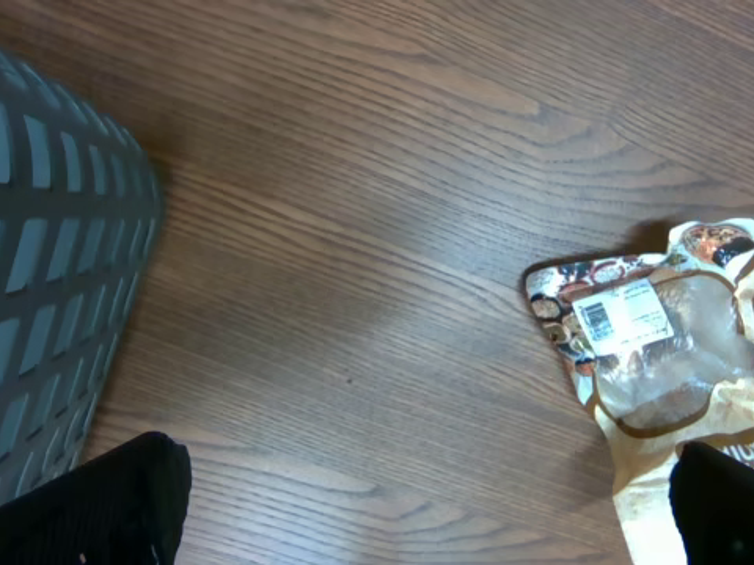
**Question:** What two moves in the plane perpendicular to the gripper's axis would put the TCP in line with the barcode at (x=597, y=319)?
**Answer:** Go 10.8 centimetres to the right and 8.9 centimetres down.

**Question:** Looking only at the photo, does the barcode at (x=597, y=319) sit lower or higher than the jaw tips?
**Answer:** In the photo, the barcode at (x=597, y=319) appears higher than the jaw tips.

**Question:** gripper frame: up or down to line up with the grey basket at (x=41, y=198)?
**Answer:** Go up.

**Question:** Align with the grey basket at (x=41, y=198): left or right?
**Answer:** For the grey basket at (x=41, y=198), it's left.

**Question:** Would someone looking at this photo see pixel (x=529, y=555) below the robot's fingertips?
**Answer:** Yes.

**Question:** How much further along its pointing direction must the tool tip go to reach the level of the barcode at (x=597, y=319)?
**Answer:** 20.8 centimetres along the approach axis.

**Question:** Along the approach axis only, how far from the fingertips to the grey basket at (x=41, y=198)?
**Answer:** 9.5 centimetres or so.

